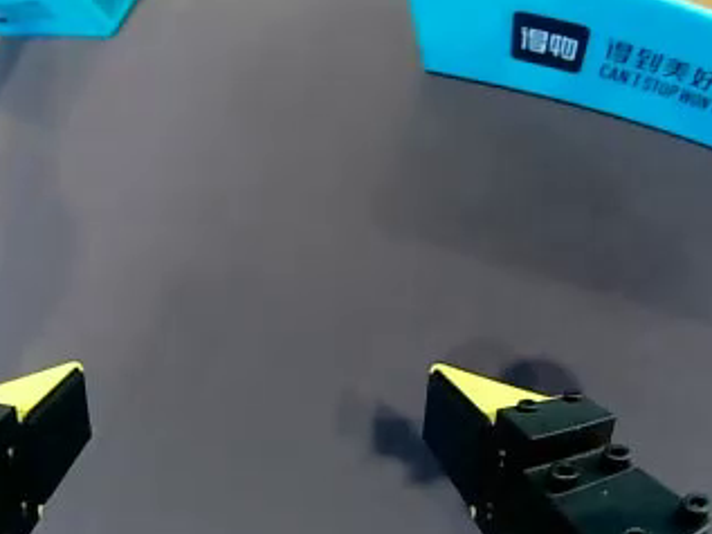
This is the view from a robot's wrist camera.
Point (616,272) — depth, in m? 0.318 m
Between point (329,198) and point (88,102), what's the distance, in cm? 34.1 cm
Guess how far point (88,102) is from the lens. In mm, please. 476 mm
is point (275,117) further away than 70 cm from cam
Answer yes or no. No
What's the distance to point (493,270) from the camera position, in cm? 34.0 cm
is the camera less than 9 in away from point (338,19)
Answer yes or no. No
